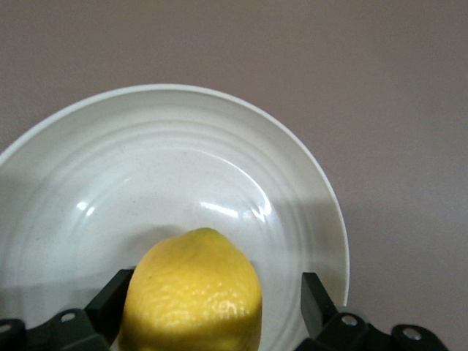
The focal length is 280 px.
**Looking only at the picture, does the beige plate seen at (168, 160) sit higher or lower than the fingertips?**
In the picture, the beige plate seen at (168, 160) appears higher than the fingertips.

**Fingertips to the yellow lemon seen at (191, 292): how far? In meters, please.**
The straight-line distance between the gripper tips and the yellow lemon seen at (191, 292) is 0.059 m.

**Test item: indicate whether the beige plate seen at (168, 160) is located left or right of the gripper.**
Aligning the TCP with the beige plate seen at (168, 160) requires a shift to the left.

